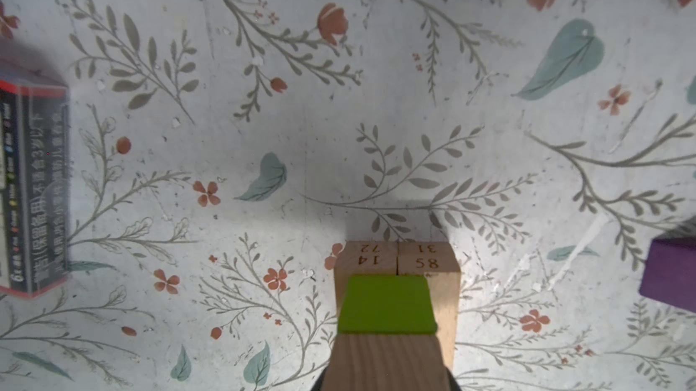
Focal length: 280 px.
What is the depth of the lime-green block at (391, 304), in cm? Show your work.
True size ≈ 2.8 cm
Endpoints: (342, 304), (431, 304)
Size in the image = 431 − 342 = 89 px
Depth = focal length × true size / size in the image = 280 × 2.8 / 89 = 8.8 cm
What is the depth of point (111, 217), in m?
0.136
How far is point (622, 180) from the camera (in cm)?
12.4
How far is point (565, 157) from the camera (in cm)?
12.1
